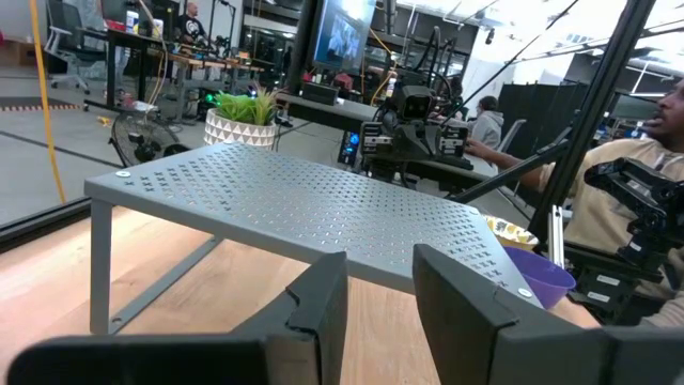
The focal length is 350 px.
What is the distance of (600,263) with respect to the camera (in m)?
0.743

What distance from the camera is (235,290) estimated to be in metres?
0.375

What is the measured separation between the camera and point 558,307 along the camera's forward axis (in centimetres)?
51.8

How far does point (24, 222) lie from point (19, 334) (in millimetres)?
165

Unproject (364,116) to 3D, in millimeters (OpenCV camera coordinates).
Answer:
(65, -259, 1122)

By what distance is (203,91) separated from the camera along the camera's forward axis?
4.240 metres

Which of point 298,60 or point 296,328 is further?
point 298,60

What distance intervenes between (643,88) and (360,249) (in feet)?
17.022

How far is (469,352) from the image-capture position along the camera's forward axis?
0.068m

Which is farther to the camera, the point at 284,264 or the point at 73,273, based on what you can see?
the point at 284,264

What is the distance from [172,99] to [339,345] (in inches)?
172.30

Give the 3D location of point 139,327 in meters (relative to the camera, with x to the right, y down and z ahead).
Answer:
(-0.179, 0.115, 0.298)

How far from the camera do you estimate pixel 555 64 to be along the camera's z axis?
406.1cm

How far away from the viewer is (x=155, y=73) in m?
3.736

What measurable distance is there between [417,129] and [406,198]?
227mm

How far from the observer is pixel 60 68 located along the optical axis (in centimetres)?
403.8

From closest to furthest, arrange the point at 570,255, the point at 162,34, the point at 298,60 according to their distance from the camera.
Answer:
the point at 570,255 < the point at 298,60 < the point at 162,34

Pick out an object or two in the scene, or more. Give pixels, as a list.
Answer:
- person (657, 160)
